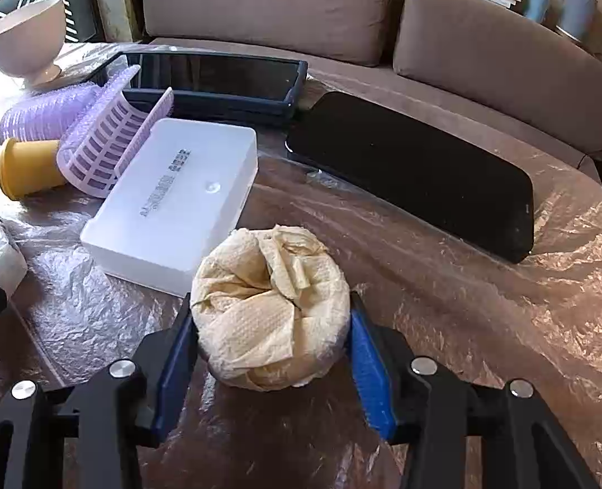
> How far is the spot at column 361, row 222 from me, looking through this camera, in centimeters? Return JSON.
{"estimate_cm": 15.8}
> depth from camera for the brown sofa seen at column 268, row 0
(Unit: centimeters) Return JSON.
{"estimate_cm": 93.0}
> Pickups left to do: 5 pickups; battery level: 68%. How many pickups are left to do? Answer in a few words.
5 pickups
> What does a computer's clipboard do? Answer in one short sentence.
It temporarily holds copied or cut data so it can be pasted elsewhere.
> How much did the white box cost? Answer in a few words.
Can't tell from the photo
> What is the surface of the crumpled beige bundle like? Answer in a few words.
Wrinkled and folded
> how far apart the brown sofa seen at column 268, row 0 and the spot at column 245, row 132
(Unit: centimeters) Return JSON.
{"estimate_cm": 108.1}
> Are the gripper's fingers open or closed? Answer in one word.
Open
